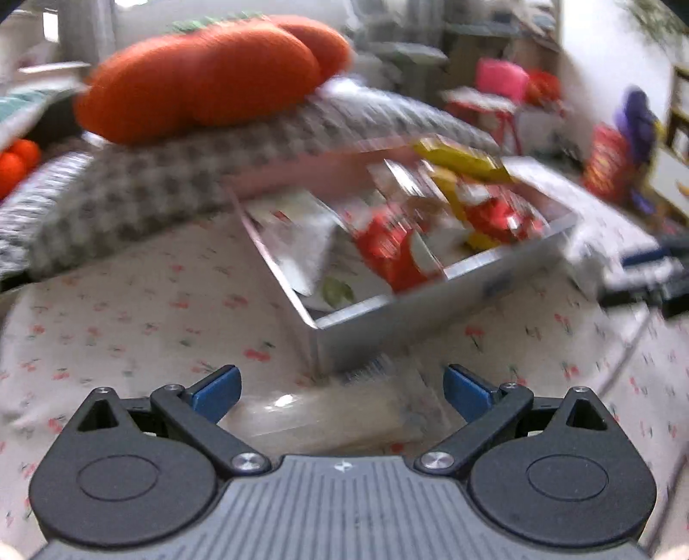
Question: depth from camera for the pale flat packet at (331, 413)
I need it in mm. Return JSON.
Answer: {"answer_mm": 150}

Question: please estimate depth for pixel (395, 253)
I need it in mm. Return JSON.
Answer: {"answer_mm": 148}

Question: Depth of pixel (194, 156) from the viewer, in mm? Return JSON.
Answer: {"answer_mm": 280}

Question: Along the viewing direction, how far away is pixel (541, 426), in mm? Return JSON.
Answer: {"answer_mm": 79}

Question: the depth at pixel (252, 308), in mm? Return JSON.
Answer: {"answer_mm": 208}

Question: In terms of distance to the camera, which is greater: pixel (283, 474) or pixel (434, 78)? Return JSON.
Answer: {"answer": "pixel (434, 78)"}

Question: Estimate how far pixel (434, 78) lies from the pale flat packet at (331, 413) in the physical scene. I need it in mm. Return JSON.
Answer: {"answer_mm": 2340}

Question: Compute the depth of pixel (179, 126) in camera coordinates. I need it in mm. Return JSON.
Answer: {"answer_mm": 270}

